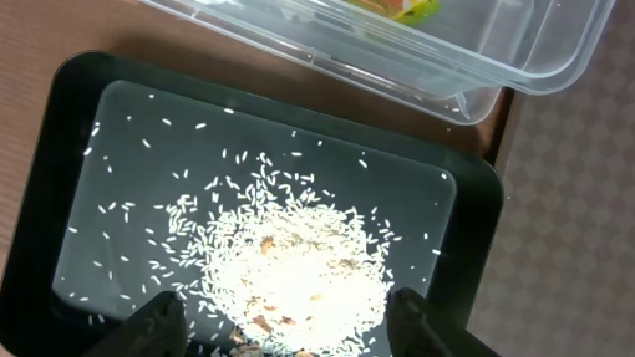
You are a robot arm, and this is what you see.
Prompt: is the black tray at column 42, row 319 more right than the gripper fingers
Reply YES or NO.
Response: NO

Prompt: What's the range from the camera to the black tray at column 42, row 319? (Unit: m) Digits only.
Response: 0.265

